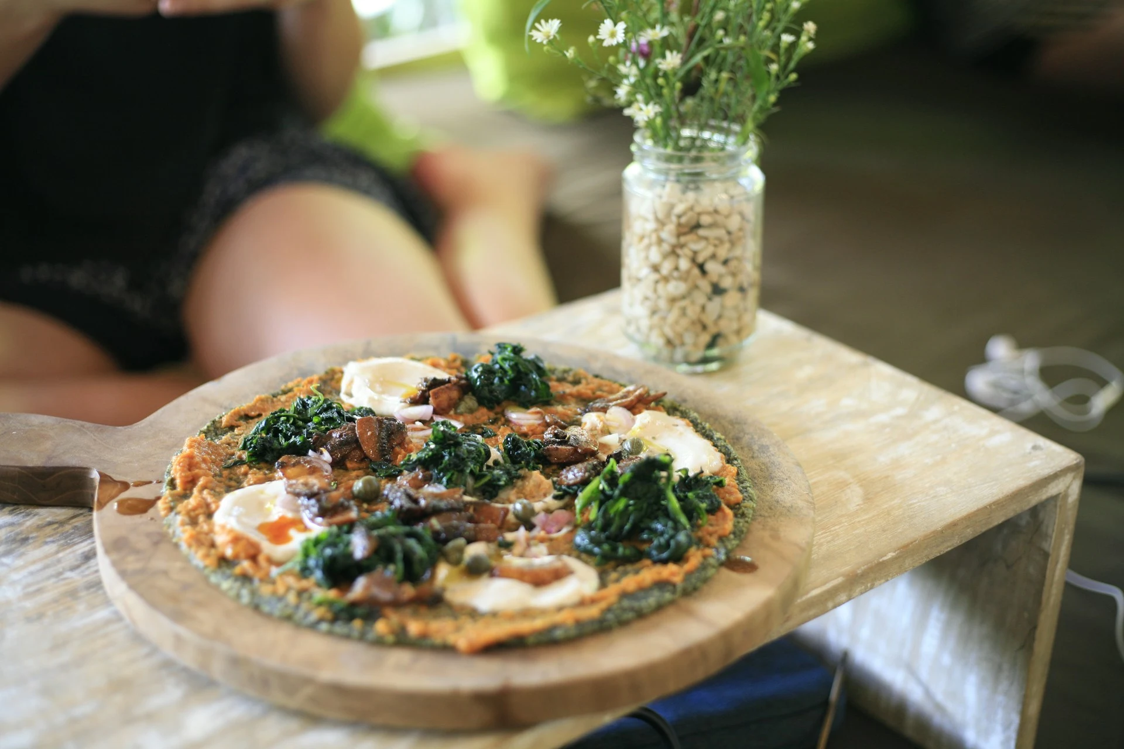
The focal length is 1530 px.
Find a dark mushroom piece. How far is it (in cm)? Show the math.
Location: (388, 590)
Edge pixels: (348, 591), (436, 593)
Size in the image = √((436 − 348)² + (593 − 591)²) = 88 px
Physical size ≈ 3.8 cm
Depth = focal length × physical size ÷ size in the image = 1530 × 3.8 ÷ 88 = 66.1 cm
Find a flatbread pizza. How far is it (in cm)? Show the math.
Location: (456, 501)
Edge pixels: (160, 501), (749, 501)
Size in the image = 749 − 160 = 589 px
Physical size ≈ 27.8 cm
Depth = focal length × physical size ÷ size in the image = 1530 × 27.8 ÷ 589 = 72.2 cm
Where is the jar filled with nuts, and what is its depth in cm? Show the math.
Location: (692, 249)
Edge pixels: (686, 371), (697, 133)
Size in the image = √((697 − 686)² + (371 − 133)²) = 238 px
Physical size ≈ 13.8 cm
Depth = focal length × physical size ÷ size in the image = 1530 × 13.8 ÷ 238 = 88.7 cm
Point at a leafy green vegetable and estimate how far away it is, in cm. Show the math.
Location: (643, 511)
Edge pixels: (575, 535), (724, 483)
Size in the image = √((724 − 575)² + (535 − 483)²) = 158 px
Physical size ≈ 7.3 cm
Depth = focal length × physical size ÷ size in the image = 1530 × 7.3 ÷ 158 = 70.7 cm
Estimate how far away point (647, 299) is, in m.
0.908
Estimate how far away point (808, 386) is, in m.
0.919
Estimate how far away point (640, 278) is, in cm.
90.8
